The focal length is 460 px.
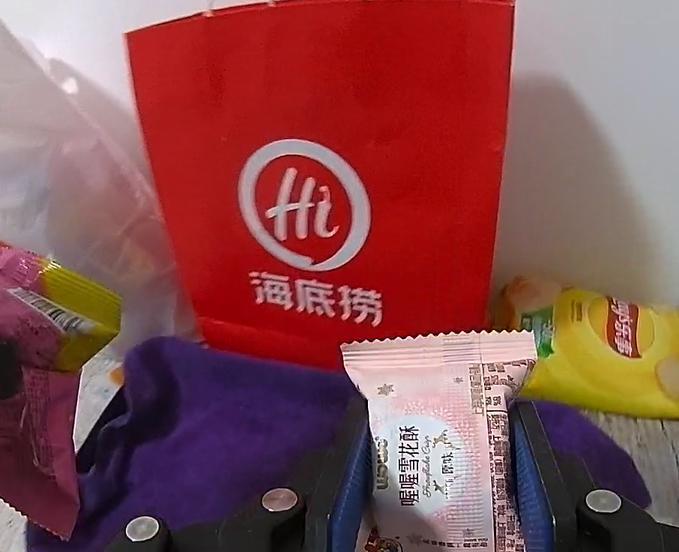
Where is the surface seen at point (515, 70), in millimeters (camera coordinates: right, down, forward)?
(123, -155, 301)

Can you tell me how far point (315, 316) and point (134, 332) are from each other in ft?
0.57

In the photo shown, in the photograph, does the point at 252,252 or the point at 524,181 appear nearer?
the point at 252,252

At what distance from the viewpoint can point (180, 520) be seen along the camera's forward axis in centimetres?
26.4

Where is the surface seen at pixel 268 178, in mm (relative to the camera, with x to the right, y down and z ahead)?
(-42, -56, 263)

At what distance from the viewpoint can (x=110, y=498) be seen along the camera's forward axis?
0.27 metres

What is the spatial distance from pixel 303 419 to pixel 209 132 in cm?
20.3

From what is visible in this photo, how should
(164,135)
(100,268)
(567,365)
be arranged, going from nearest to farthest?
(164,135) < (567,365) < (100,268)

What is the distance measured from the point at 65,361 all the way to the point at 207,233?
164 millimetres

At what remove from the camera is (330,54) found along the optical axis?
20.7 centimetres

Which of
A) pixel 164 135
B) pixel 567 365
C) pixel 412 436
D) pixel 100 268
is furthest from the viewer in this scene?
pixel 100 268

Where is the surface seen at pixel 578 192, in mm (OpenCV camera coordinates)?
(189, -70, 332)

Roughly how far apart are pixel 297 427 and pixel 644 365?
26.1 cm

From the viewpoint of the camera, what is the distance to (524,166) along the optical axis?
1.104 ft

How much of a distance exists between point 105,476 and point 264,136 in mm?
249

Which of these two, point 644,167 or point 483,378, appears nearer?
point 483,378

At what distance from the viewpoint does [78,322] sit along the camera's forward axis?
0.497 feet

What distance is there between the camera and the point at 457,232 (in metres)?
0.24

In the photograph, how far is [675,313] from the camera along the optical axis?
1.041 ft

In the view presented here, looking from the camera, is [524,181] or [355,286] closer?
[355,286]

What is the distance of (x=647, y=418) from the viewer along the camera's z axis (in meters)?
0.28

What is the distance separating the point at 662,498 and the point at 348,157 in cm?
29.4

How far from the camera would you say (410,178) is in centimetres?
23.0
